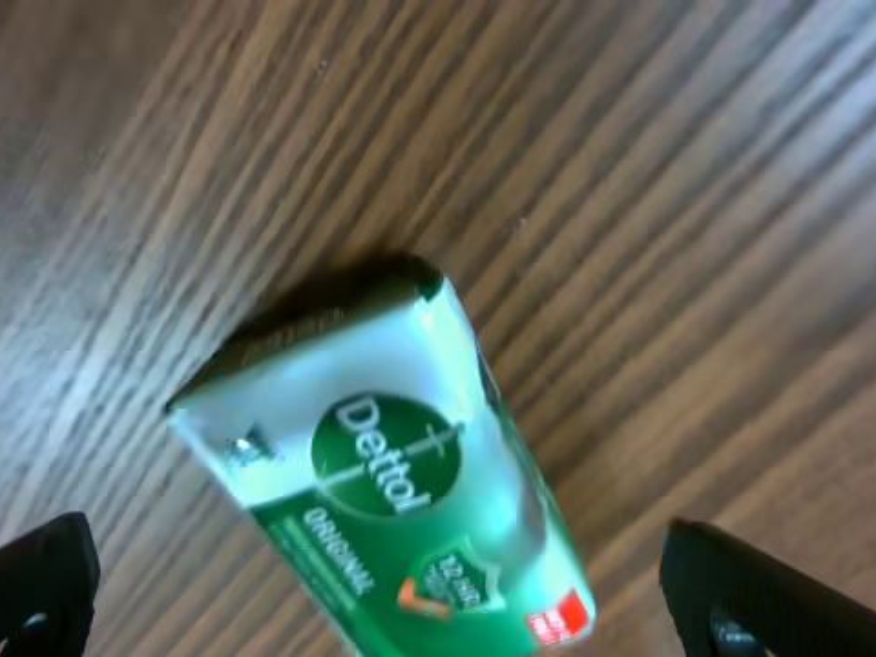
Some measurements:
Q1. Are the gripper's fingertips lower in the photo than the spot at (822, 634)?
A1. no

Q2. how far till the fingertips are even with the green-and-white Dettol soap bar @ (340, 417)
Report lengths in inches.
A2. 0.7 in

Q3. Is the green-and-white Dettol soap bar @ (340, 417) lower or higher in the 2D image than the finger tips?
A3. higher

